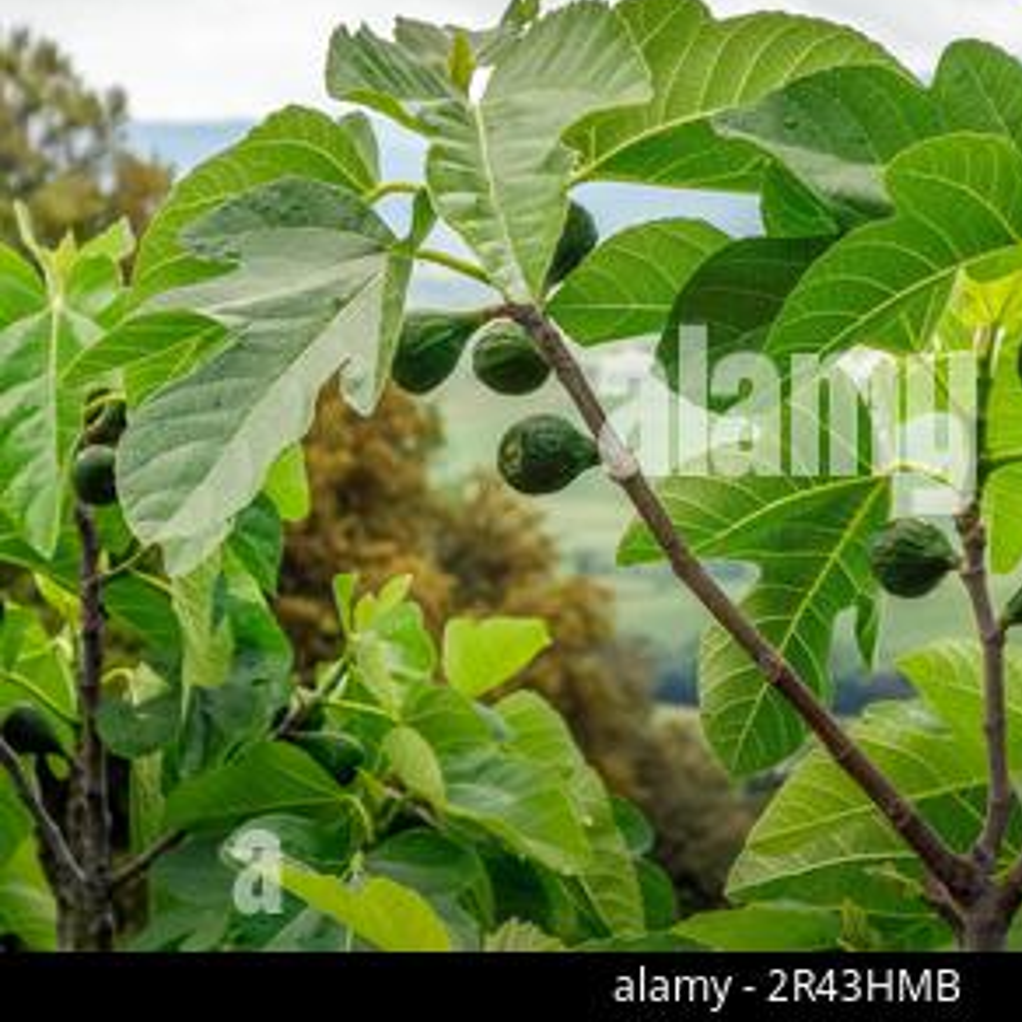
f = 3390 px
What would you say the width of the unripe fig at x=544, y=453 is?
a: 0.07 m
b: 0.03 m
b
